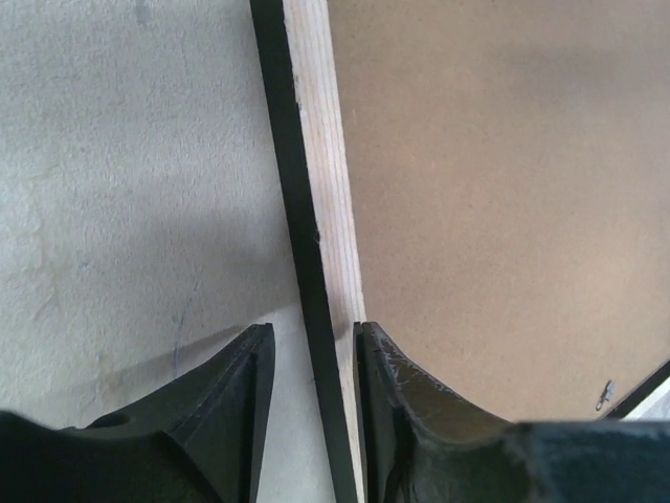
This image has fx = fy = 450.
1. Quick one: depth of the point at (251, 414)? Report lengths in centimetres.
11.0
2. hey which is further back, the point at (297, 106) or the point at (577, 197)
point at (577, 197)
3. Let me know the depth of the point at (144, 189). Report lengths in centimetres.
13.0
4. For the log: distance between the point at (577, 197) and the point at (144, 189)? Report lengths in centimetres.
22.4
